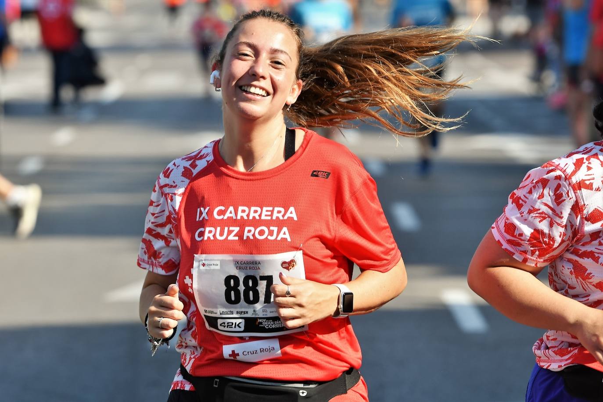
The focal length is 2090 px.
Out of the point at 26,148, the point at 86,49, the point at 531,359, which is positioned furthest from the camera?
the point at 86,49

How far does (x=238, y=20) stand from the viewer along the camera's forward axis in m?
6.66

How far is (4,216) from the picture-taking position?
20.8m

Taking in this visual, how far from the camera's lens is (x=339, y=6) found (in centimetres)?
2409

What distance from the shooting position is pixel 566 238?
5523 millimetres

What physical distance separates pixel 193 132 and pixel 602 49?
14.6m

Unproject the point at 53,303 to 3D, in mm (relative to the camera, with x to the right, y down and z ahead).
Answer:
(-1751, 721, 14750)

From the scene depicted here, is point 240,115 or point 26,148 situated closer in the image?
point 240,115

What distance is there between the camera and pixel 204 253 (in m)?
6.11

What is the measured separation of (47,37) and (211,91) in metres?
7.35

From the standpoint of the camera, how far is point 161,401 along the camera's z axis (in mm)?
11055

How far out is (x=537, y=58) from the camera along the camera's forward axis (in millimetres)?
38469

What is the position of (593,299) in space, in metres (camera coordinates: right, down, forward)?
(0.79, 0.26, 5.62)

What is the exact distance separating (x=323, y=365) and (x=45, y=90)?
39.3 m

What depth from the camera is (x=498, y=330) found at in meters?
13.4

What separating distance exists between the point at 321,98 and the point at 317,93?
0.09 ft

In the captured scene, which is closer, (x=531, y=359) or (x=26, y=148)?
(x=531, y=359)

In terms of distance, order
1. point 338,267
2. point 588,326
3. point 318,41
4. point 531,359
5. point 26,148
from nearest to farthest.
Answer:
point 588,326 < point 338,267 < point 318,41 < point 531,359 < point 26,148

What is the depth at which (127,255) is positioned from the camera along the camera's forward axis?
17281 millimetres

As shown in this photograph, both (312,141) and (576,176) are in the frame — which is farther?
(312,141)

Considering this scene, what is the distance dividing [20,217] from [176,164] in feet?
41.8

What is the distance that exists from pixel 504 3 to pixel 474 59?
5.05 metres

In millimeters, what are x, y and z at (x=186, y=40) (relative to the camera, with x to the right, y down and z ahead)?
(-4046, -5670, 73562)
